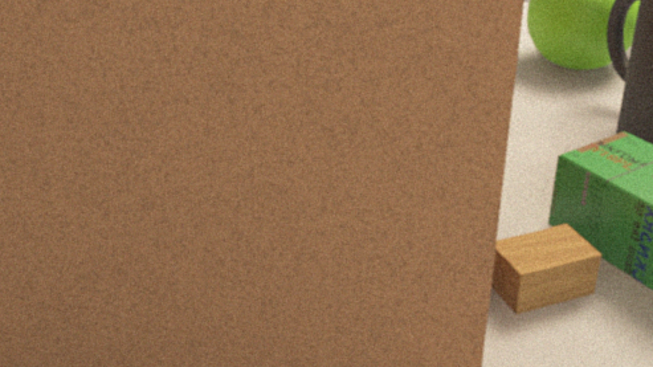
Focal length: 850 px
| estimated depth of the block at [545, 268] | 33.1 centimeters |
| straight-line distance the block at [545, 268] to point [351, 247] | 11.6 centimeters |
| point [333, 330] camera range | 26.4 centimeters |
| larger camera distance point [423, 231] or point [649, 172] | point [649, 172] |
